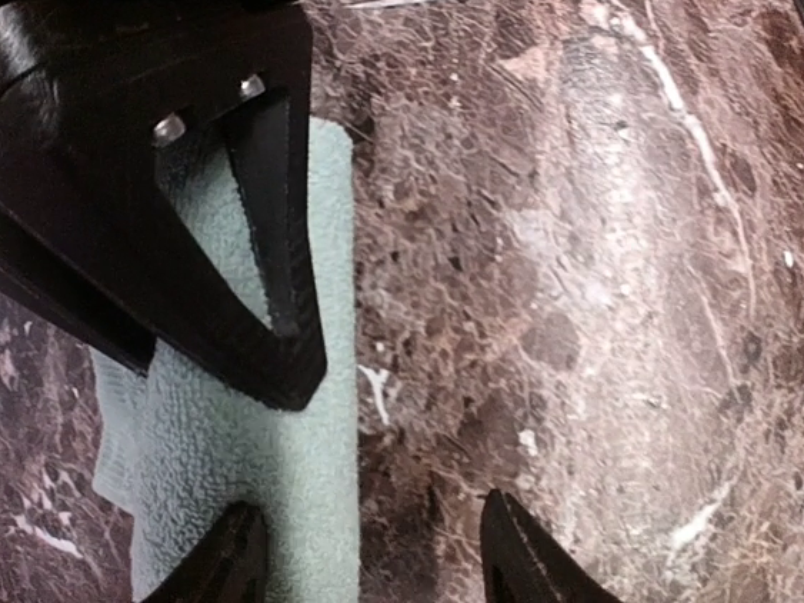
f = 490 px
- Measure the gap from the fingertips to the pale mint-green towel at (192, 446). Give it in meters. Roughly is fine.
- Approximately 0.04 metres.
